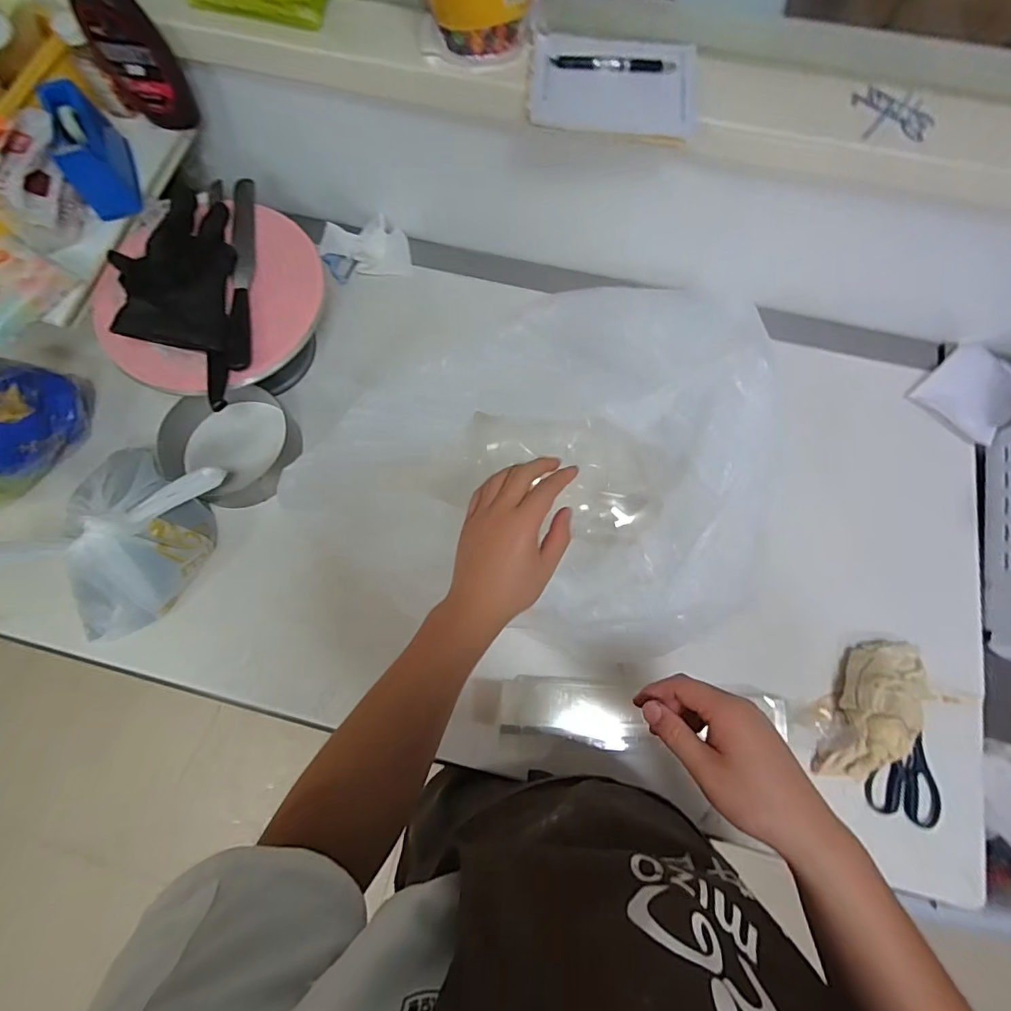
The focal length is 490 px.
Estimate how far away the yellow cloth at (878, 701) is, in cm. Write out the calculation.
Opposite edges: (895, 641), (857, 780)
Actual span across the line of sight ≈ 17.5 cm
Span in pixels = √((895 - 857)² + (780 - 641)²) = 144 px
Distance = focal length · actual span / span in pixels = 490 · 17.5 / 144 = 59.5 cm
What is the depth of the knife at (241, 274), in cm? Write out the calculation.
Opposite edges: (245, 178), (239, 371)
Actual span across the line of sight ≈ 25.6 cm
Span in pixels = √((245 - 239)² + (371 - 178)²) = 193 px
Distance = focal length · actual span / span in pixels = 490 · 25.6 / 193 = 65.0 cm
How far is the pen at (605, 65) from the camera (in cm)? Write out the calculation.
Opposite edges: (550, 62), (675, 67)
Actual span across the line of sight ≈ 14.6 cm
Span in pixels = √((675 - 550)² + (67 - 62)²) = 125 px
Distance = focal length · actual span / span in pixels = 490 · 14.6 / 125 = 57.2 cm
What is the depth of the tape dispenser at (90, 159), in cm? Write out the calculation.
Opposite edges: (38, 88), (138, 213)
Actual span across the line of sight ≈ 21.2 cm
Span in pixels = √((138 - 38)² + (213 - 88)²) = 160 px
Distance = focal length · actual span / span in pixels = 490 · 21.2 / 160 = 64.9 cm
